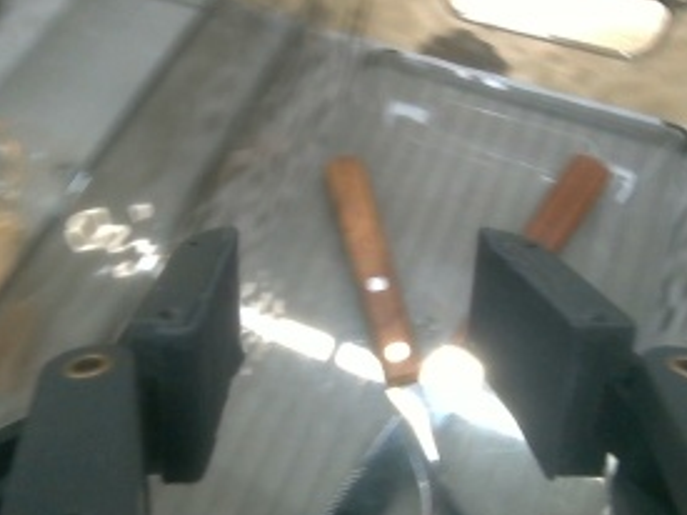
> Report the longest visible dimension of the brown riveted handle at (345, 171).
Lengthwise, the brown riveted handle at (345, 171) comes in at around 9.6 cm.
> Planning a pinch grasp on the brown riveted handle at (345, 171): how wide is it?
To fit around the brown riveted handle at (345, 171), the fingers should spread 1.6 cm.
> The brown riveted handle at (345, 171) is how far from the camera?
Looking through the camera, the brown riveted handle at (345, 171) is about 23.2 cm away.
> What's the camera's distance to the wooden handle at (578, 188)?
The camera is separated from the wooden handle at (578, 188) by 21.5 cm.
